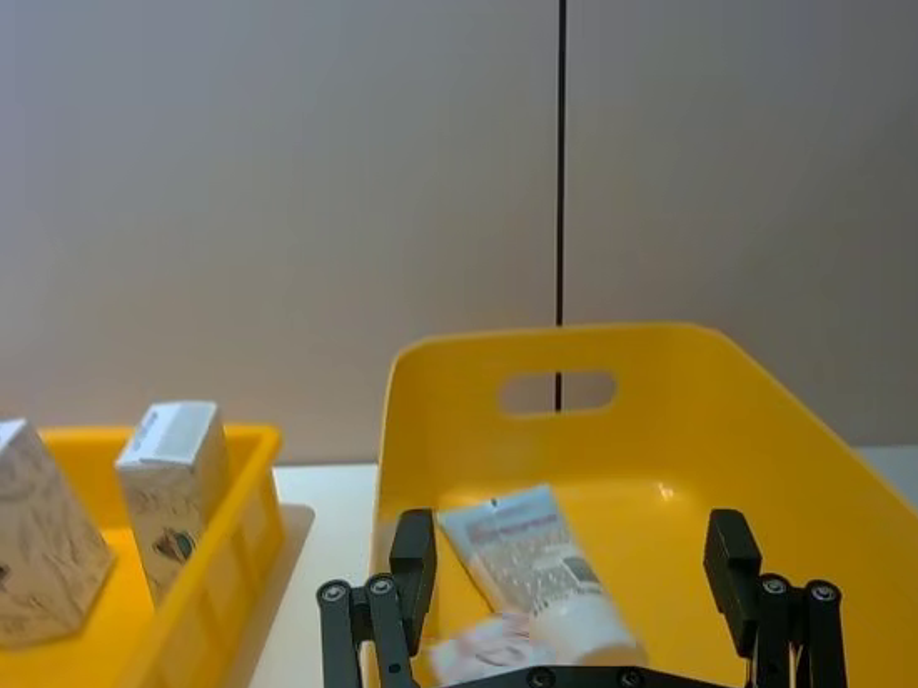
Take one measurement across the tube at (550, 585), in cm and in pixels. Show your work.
Actual span ≈ 5.3 cm
Edges: (504, 612), (588, 563)
Span in the image = √((588 − 504)² + (612 − 563)²) = 97 px
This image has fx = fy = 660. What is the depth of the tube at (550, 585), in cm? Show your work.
Depth = focal length × actual span / span in the image = 660 × 5.3 / 97 = 36.1 cm
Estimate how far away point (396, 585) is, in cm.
14.9
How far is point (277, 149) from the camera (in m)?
0.387
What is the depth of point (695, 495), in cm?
43.4
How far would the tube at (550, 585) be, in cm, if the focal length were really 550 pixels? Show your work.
Depth = focal length × actual span / span in the image = 550 × 5.3 / 97 = 30.1 cm
